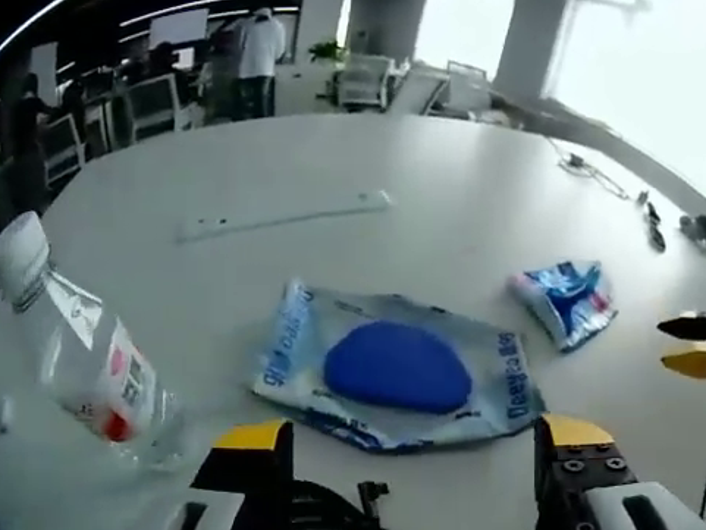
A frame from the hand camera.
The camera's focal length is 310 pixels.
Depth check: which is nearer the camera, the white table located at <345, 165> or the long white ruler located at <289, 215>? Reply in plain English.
In the depth comparison of the white table located at <345, 165> and the long white ruler located at <289, 215>, the closer one is the long white ruler.

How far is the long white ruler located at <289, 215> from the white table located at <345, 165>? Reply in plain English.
The long white ruler located at <289, 215> and the white table located at <345, 165> sit about 19.6 centimeters from each other.

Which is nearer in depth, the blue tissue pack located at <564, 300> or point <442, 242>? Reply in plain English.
From the camera's viewpoint, the closer of the blue tissue pack located at <564, 300> and point <442, 242> is the blue tissue pack located at <564, 300>.

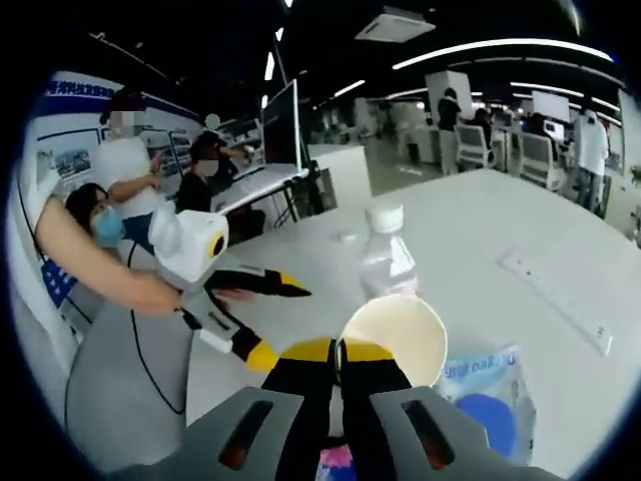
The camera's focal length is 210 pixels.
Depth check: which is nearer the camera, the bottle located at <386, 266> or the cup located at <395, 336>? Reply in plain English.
In the depth comparison of the bottle located at <386, 266> and the cup located at <395, 336>, the closer one is the cup.

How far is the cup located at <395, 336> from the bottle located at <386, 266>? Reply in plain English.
The cup located at <395, 336> and the bottle located at <386, 266> sit about 7.2 centimeters from each other.

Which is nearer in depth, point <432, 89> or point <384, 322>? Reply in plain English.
From the camera's viewpoint, the closer of point <432, 89> and point <384, 322> is point <384, 322>.

